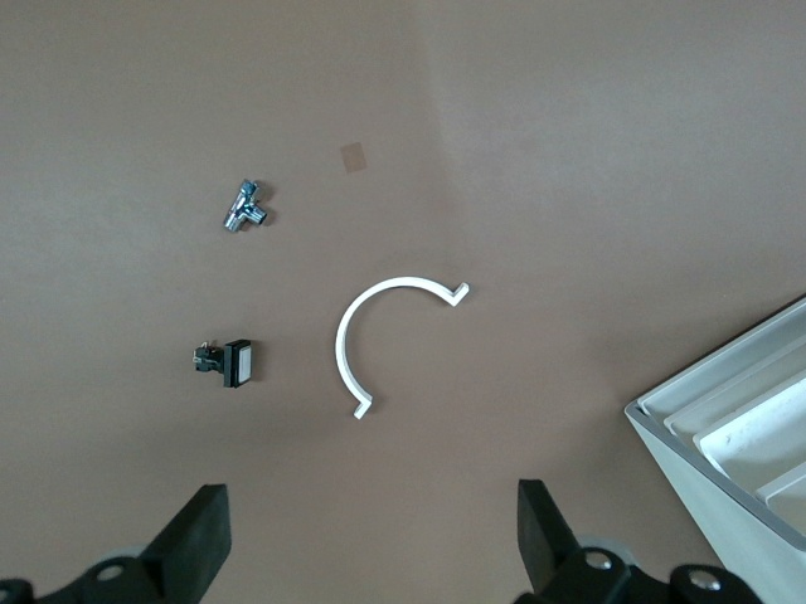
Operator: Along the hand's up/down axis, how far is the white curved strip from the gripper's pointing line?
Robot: Up by 5.6 cm
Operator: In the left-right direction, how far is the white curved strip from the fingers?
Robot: Right by 0.3 cm
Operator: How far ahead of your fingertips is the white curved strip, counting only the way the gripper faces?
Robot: Approximately 39.6 cm
